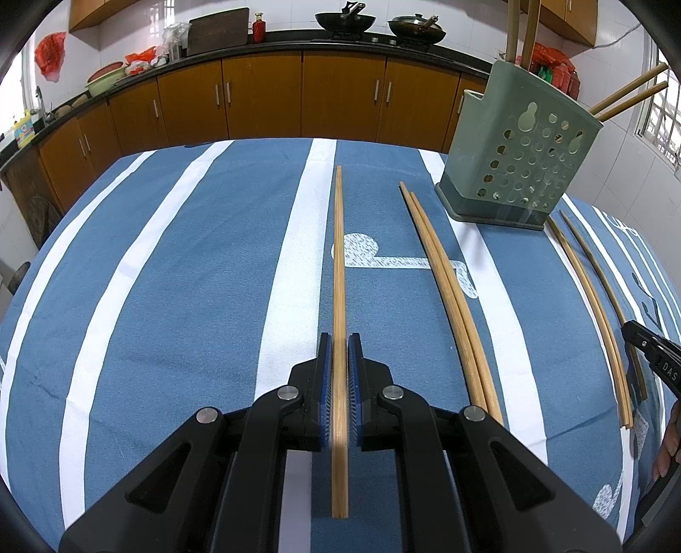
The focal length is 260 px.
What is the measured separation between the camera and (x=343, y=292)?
148 mm

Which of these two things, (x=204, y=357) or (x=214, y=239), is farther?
(x=214, y=239)

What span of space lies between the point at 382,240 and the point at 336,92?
1185 millimetres

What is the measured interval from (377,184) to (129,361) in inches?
9.58

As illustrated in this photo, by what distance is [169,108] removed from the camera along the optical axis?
0.94 meters

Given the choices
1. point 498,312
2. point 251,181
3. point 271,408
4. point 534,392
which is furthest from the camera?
point 251,181

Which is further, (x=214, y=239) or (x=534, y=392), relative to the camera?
(x=214, y=239)

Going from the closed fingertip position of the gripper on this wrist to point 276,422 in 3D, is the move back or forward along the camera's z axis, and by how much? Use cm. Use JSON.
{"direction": "back", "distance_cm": 6.7}

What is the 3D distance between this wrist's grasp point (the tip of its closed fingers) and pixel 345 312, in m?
0.02

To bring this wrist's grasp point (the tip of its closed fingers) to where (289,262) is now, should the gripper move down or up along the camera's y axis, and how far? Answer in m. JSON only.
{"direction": "up", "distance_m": 0.043}

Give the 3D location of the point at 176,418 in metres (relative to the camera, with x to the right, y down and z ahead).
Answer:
(-0.081, 0.071, 0.097)

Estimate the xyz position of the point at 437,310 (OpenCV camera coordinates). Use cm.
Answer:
(5.9, 2.1, 15.1)

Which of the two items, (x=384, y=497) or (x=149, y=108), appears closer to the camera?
(x=384, y=497)

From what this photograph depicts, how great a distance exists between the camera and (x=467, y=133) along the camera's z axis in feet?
0.56

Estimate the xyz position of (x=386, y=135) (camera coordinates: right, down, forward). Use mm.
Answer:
(245, -727, 1209)

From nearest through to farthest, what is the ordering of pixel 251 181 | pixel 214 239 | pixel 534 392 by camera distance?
pixel 534 392, pixel 214 239, pixel 251 181

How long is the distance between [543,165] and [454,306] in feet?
0.52

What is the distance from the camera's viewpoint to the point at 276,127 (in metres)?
1.14

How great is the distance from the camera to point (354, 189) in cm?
22.6

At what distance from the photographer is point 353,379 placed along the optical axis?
8.7cm

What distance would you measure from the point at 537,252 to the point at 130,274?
34.8 cm

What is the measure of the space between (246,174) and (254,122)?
114.6 cm

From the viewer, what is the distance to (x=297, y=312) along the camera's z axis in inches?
5.67

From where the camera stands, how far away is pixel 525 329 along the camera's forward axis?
14.4 centimetres

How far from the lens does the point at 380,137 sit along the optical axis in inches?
47.84

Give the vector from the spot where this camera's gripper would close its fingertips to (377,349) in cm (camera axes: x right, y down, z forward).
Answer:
(2.0, 0.4, 0.3)

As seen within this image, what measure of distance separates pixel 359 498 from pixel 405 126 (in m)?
1.43
